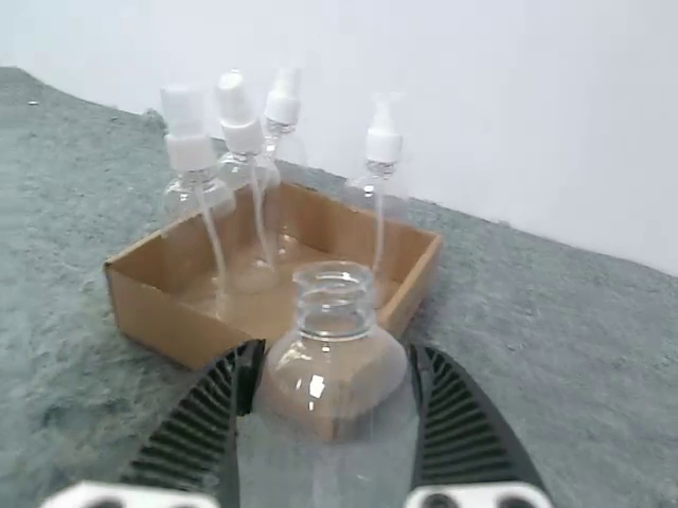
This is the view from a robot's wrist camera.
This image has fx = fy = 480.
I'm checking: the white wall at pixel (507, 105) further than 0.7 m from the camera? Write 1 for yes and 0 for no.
0
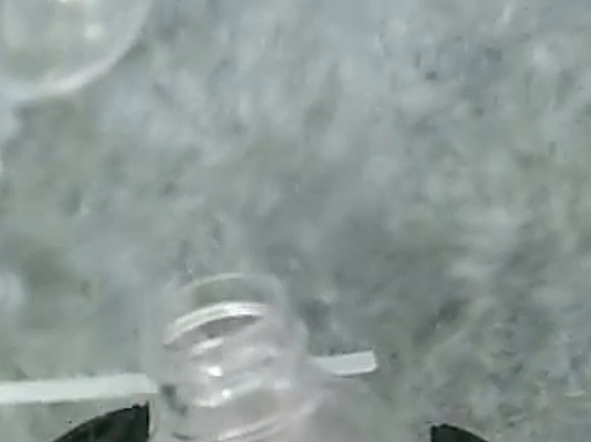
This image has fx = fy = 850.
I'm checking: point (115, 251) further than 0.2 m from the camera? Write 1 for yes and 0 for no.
0
